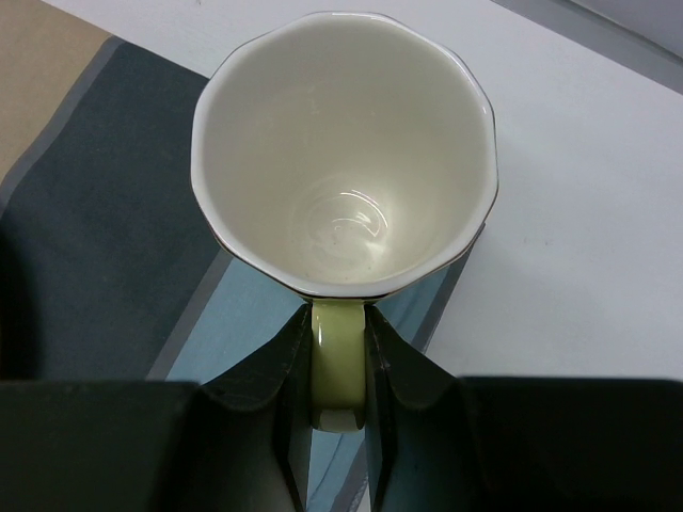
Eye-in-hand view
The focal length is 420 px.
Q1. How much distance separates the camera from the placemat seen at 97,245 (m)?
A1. Approx. 0.215 m.

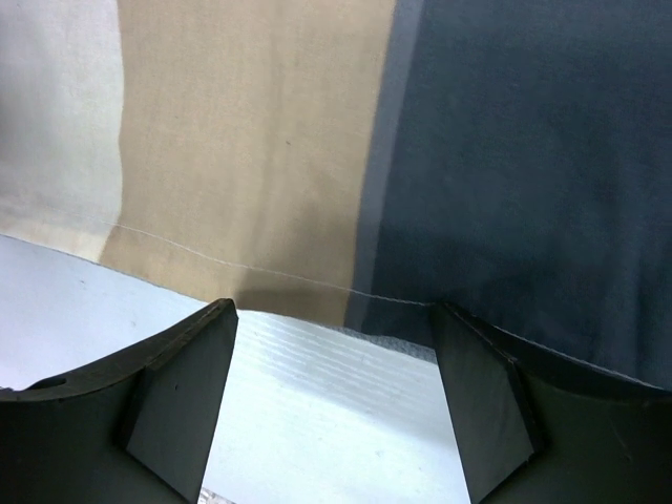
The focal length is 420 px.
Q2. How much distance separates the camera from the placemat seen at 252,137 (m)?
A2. Approx. 0.144 m.

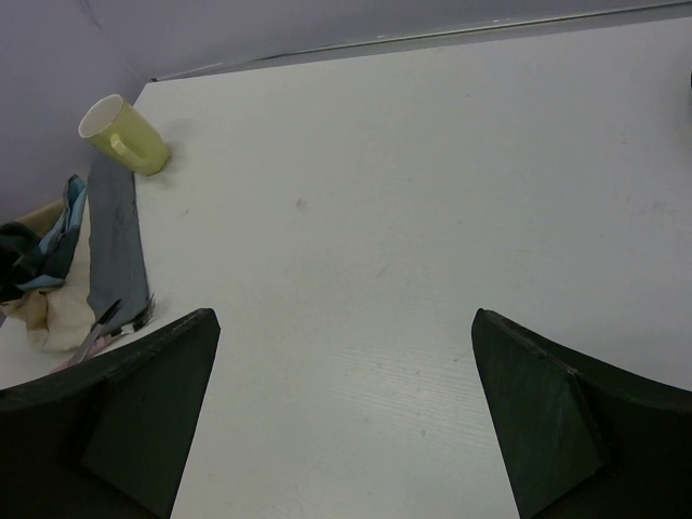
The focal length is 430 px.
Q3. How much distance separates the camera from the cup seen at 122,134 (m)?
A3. Approx. 0.611 m.

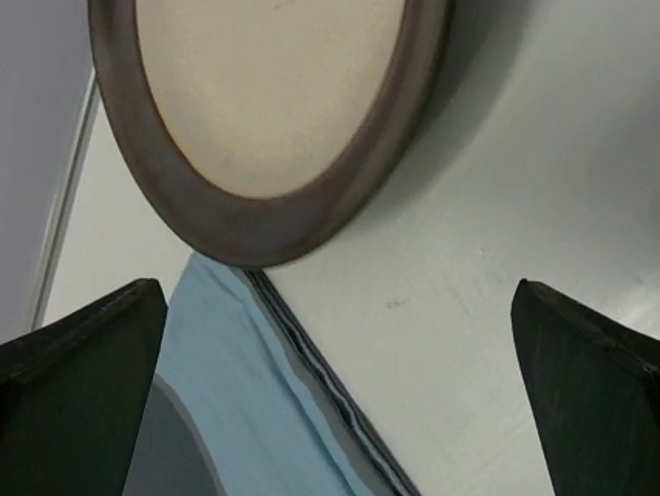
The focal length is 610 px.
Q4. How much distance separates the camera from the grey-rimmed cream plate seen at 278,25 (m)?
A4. Approx. 0.255 m.

